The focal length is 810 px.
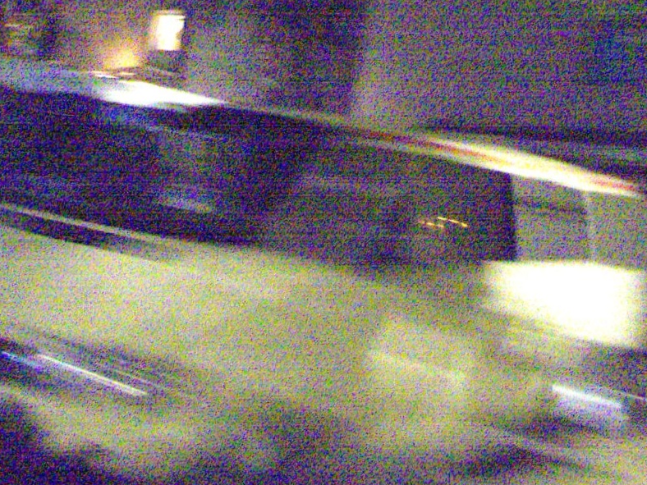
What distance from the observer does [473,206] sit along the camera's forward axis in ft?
13.4

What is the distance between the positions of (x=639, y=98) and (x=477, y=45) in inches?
144

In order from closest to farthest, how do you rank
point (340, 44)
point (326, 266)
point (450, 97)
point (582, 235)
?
point (326, 266)
point (582, 235)
point (450, 97)
point (340, 44)

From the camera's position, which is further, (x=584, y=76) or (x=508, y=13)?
(x=584, y=76)

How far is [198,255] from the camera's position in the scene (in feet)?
9.60

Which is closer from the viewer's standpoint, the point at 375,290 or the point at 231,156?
the point at 375,290

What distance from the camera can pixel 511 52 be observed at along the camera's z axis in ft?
51.0

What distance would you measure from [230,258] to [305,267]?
0.30m

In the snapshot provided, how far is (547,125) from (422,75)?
317 cm

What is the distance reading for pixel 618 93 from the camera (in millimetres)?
14146

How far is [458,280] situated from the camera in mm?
3933

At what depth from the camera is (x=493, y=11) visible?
4.57 metres

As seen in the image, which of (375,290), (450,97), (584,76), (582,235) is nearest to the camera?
(375,290)

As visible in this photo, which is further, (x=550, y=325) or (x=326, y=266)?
(x=550, y=325)

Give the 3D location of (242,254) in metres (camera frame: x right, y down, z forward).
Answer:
(-0.27, 0.04, 2.92)

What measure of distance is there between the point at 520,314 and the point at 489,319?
0.40 metres

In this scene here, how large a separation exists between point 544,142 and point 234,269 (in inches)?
493

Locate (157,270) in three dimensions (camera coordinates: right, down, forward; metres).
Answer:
(-0.55, 0.09, 2.86)

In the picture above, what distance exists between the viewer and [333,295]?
3182mm

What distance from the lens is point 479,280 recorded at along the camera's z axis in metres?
4.11

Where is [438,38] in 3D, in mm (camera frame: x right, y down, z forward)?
(2408, -4143, 16762)

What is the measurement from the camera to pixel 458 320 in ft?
12.9

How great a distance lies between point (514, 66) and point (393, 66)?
2938 millimetres
